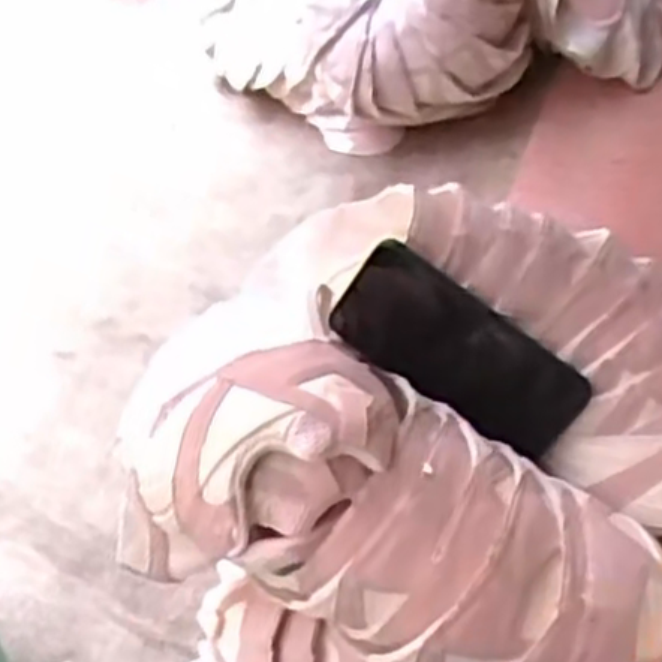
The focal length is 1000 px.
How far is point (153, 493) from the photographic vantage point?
62.0 cm

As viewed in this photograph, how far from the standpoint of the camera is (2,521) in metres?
1.16

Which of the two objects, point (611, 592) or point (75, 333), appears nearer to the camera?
point (611, 592)

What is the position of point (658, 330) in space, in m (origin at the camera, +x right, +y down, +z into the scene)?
(0.215, 0.000, 0.637)

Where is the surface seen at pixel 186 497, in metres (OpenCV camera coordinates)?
(-0.082, 0.096, 0.594)

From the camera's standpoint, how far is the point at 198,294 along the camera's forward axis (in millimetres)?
1362

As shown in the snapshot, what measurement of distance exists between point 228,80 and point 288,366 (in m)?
1.09

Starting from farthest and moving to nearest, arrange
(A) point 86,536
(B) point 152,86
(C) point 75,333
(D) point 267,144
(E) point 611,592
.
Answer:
(B) point 152,86
(D) point 267,144
(C) point 75,333
(A) point 86,536
(E) point 611,592

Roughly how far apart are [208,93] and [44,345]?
528 mm

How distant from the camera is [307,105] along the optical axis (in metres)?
1.53

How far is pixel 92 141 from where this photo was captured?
1.66 m

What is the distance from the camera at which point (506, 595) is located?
53.5cm

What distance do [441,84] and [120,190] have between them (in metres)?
0.49

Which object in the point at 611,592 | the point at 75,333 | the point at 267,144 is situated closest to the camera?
the point at 611,592

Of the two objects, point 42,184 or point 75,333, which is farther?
point 42,184

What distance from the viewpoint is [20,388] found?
4.224 feet

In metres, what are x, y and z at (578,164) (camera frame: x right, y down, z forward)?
(0.362, -0.245, 1.421)

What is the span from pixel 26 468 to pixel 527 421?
703mm

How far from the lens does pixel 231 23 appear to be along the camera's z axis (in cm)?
155.0

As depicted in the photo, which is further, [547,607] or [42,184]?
[42,184]

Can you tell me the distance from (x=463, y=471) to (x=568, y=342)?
0.13 m

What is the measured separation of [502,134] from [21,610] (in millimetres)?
890

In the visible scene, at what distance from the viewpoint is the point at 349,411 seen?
56.9 centimetres
